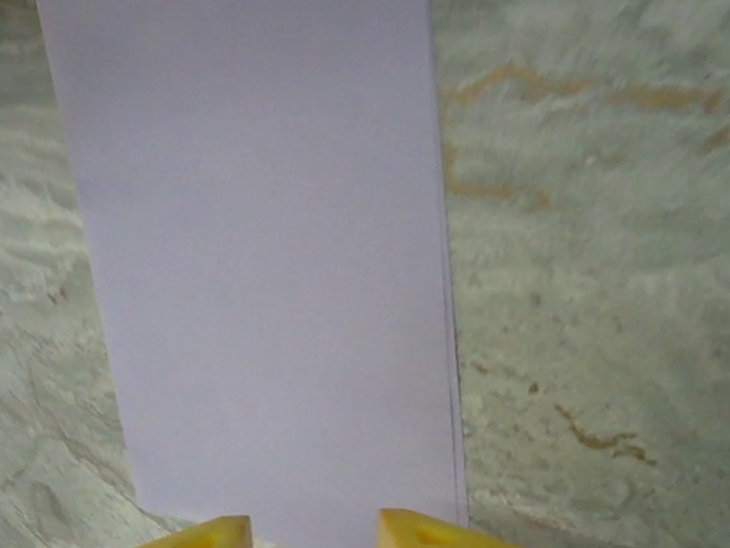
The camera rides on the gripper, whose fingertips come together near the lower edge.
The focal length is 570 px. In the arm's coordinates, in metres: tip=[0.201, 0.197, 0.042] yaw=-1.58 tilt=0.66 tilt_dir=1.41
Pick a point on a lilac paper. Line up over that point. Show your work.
Lilac paper: at (252, 116)
Where the gripper would land: (403, 457)
Error right in the image ≈ -0.035 m
Error up in the image ≈ 0.066 m
Image right, in the arm's axes = (cos(yaw), sin(yaw)) = (cos(-1.58), sin(-1.58)) = (-0.009, -1.000)
Image up, in the arm's axes = (-sin(yaw), cos(yaw)) = (1.000, -0.009)
Move = error right × image right + error up × image up = -0.035 × (-0.009, -1.000) + 0.066 × (1.000, -0.009) = (0.066, 0.034) m
New position = tip + move = (0.201, 0.197) + (0.066, 0.034) = (0.267, 0.231) m
Length of the move = √(0.066² + 0.034²) = 0.074 m
Lined up before moving (within 0.02 m)? 0.074 ≥ 0.02, so no
